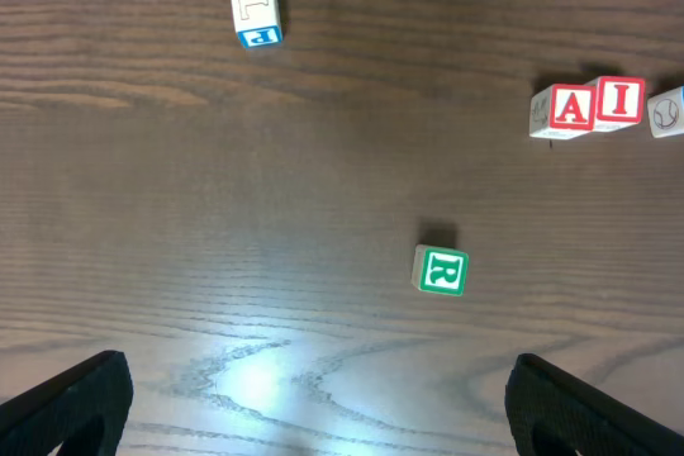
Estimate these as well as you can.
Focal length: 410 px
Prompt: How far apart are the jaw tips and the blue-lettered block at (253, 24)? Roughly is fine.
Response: 0.26 m

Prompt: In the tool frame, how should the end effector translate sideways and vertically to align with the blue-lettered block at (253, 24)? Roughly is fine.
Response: 0.04 m to the left, 0.07 m up

